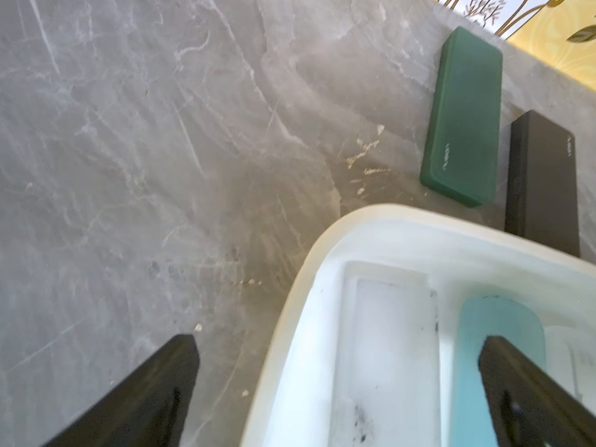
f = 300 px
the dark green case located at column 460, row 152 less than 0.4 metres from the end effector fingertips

yep

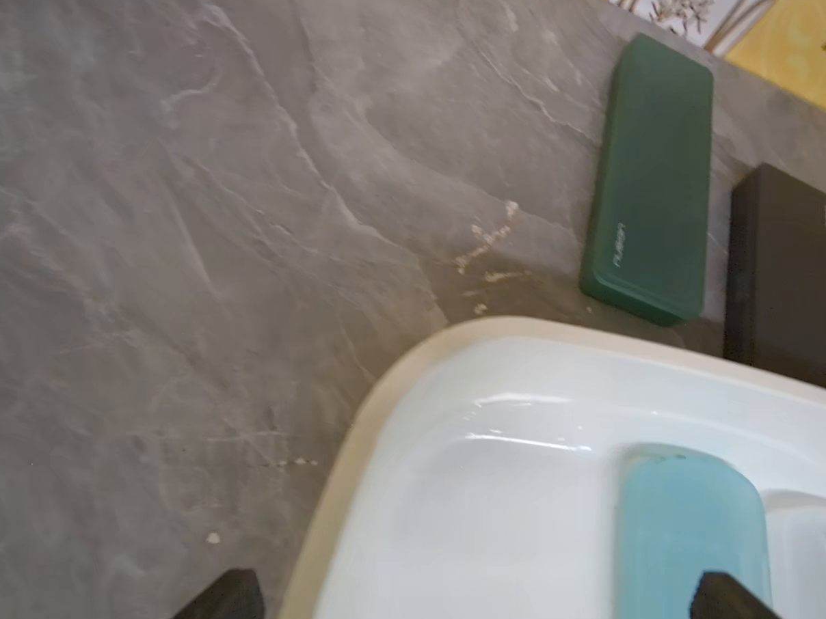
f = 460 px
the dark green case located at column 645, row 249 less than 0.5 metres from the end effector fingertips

yep

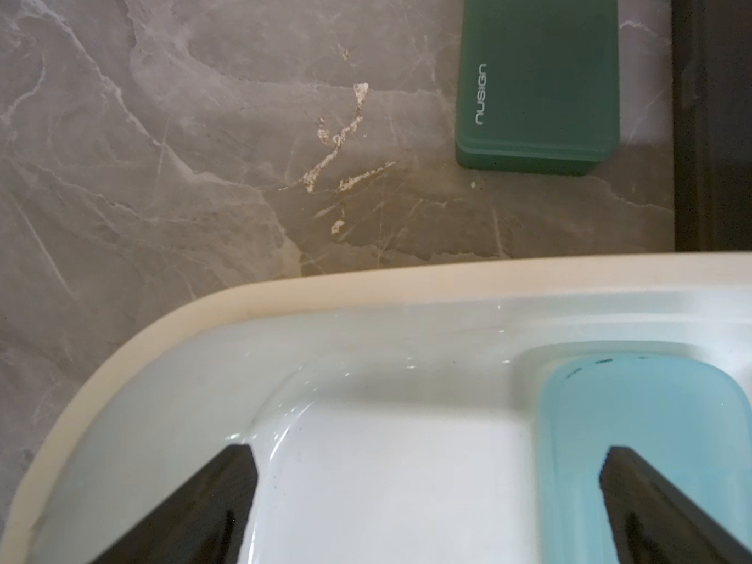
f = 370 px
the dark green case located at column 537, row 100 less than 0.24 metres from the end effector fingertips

yep

